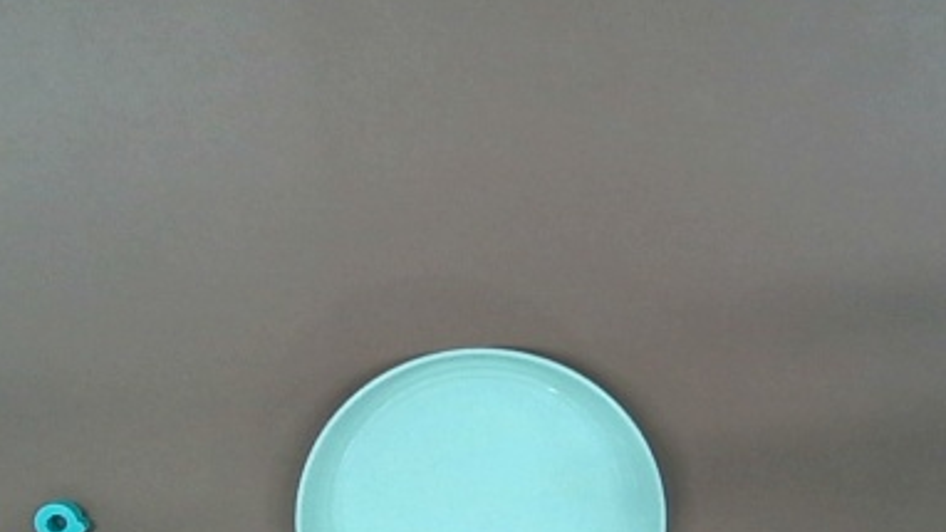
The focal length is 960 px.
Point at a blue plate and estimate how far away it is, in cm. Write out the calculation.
Location: (481, 503)
Endpoints: (298, 520), (664, 520)
Size in pixels = 664 - 298 = 366 px
True size ≈ 19.6 cm
Depth = focal length · true size / size in pixels = 960 · 19.6 / 366 = 51.4 cm
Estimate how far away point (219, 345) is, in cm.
51.1
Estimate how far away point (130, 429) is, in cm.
52.1
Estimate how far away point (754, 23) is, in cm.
47.8
